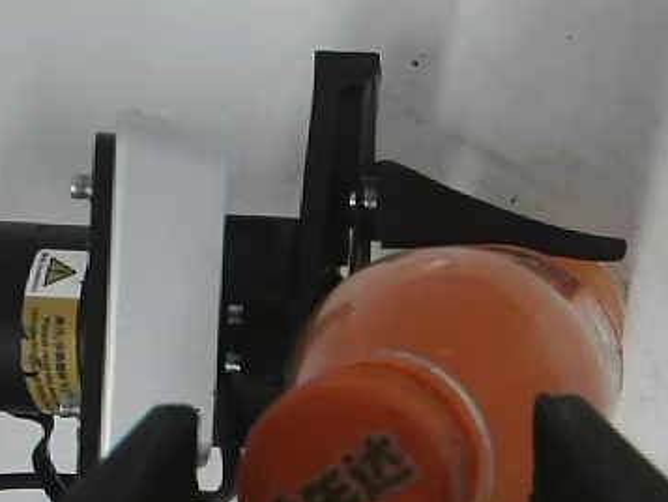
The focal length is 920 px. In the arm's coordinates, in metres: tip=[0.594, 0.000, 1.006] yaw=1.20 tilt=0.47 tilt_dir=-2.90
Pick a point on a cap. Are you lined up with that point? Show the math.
Cap: pixel (348, 493)
Spot straight below the gripper: (366, 474)
Gap right in the image ≈ 0.002 m
Gap up in the image ≈ 0.002 m
Image right, in the arm's axes = (cos(yaw), sin(yaw)) = (cos(1.20), sin(1.20)) = (0.362, 0.932)
Image up, in the arm's axes = (-sin(yaw), cos(yaw)) = (-0.932, 0.362)
Move = gap right × image right + gap up × image up = 0.002 × (0.362, 0.932) + 0.002 × (-0.932, 0.362) = (-0.001, 0.003) m
New position = tip + move = (0.594, 0.000) + (-0.001, 0.003) = (0.593, 0.003) m
Distance to move = √((-0.001)² + 0.003²) = 0.003 m
Lined up (within 0.02 m)? 0.003 < 0.02, so yes
